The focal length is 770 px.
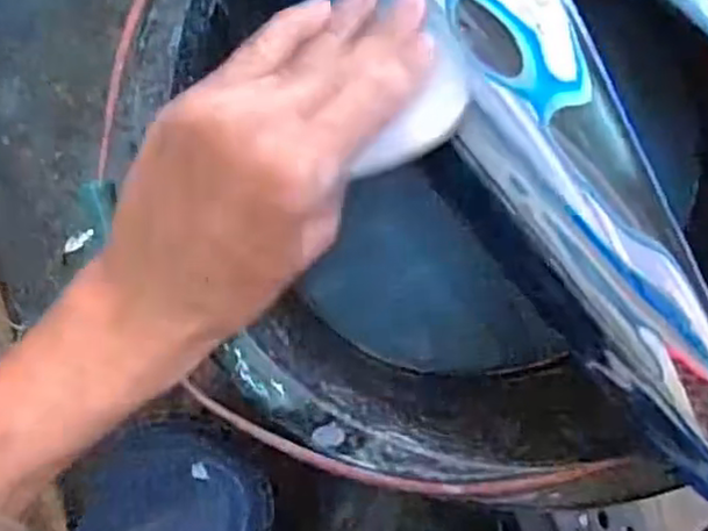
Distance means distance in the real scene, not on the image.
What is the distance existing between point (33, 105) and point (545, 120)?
45.3 centimetres

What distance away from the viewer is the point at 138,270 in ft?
0.89

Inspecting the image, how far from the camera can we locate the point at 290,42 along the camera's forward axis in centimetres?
29.4

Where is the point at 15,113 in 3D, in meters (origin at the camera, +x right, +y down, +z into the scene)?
(-0.277, -0.126, 0.593)

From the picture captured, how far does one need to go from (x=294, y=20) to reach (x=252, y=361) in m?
0.14

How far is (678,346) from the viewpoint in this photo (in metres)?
0.29

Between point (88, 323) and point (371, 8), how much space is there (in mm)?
166

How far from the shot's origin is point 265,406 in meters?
0.33

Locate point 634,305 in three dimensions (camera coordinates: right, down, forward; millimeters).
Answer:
(98, 14, 295)

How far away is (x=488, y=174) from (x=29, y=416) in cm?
19.8

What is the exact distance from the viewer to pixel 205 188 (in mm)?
255

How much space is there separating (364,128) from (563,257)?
91 mm

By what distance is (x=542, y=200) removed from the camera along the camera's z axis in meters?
0.30

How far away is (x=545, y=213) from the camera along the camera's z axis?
29.9 cm

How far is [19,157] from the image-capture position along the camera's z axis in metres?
0.59

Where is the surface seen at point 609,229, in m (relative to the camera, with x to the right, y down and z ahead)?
(0.089, -0.013, 0.294)

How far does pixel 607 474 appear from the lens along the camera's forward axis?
0.33 meters
